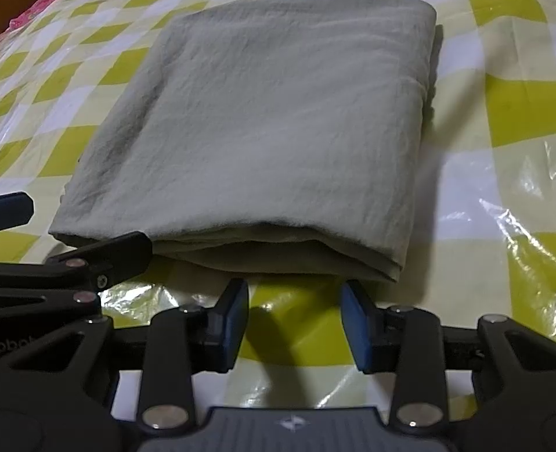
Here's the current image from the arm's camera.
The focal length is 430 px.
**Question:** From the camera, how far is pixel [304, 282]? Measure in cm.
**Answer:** 18.1

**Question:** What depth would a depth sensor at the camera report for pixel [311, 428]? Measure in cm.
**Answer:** 5.7

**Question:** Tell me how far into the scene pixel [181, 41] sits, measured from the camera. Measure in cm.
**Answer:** 27.5

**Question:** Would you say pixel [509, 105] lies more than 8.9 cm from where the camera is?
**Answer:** Yep.

